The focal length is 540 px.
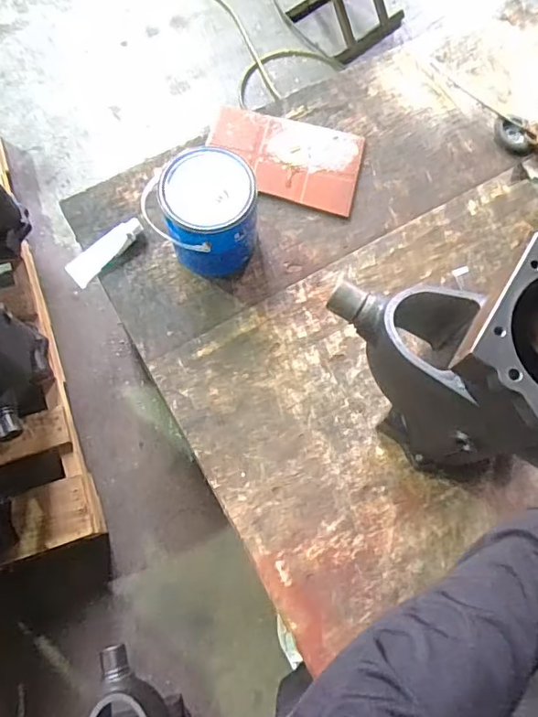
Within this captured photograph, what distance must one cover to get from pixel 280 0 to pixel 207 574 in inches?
70.08

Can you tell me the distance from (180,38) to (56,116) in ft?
1.556

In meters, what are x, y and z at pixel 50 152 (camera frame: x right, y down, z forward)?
(-0.622, -0.588, 1.536)

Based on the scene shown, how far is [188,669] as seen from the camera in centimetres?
123.9

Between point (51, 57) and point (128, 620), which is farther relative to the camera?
point (51, 57)

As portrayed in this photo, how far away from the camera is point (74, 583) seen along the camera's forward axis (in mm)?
1278

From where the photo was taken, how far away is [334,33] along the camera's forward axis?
1.763 meters

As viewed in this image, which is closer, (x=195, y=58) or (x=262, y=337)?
(x=262, y=337)

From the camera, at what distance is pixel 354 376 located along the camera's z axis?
92.7cm

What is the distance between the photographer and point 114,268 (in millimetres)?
951

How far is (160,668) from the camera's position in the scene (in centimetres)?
123.4

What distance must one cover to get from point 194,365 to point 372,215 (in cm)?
43.5

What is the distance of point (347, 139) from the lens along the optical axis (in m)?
1.039

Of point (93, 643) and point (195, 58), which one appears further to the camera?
point (195, 58)

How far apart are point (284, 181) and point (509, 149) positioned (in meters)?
0.466

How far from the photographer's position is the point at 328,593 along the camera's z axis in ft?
2.701

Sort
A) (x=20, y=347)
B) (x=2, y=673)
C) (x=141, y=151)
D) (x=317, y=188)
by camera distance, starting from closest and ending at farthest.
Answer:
(x=317, y=188) → (x=20, y=347) → (x=2, y=673) → (x=141, y=151)

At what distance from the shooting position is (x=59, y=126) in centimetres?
155.2

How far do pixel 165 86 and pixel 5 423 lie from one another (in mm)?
1157

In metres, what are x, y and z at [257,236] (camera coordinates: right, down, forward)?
(-0.021, -0.221, 0.974)

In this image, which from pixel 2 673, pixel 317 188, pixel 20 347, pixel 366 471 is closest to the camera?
pixel 366 471

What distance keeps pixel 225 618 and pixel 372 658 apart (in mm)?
1082

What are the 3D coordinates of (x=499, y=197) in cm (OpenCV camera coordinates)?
(44.1, -30.8, 103.4)
